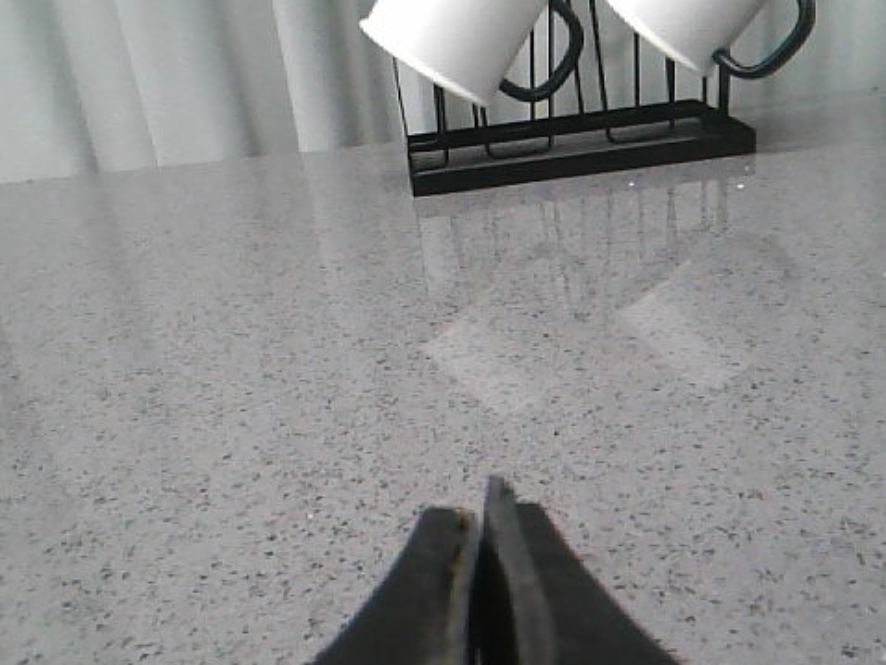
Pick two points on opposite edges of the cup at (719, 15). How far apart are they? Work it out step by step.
Real size ≈ 10.9 cm
Endpoints: (620, 15), (814, 15)
Size in pixels = 814 − 620 = 194 px
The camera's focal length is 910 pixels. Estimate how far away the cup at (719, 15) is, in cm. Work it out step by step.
Distance from the camera = focal length × real size ÷ size in pixels = 910 × 10.9 ÷ 194 = 51.1 cm
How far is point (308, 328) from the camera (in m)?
0.402
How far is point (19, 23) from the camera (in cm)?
70.3
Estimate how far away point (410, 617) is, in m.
0.087
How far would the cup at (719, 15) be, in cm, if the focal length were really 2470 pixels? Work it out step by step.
Distance from the camera = focal length × real size ÷ size in pixels = 2470 × 10.9 ÷ 194 = 138.8 cm
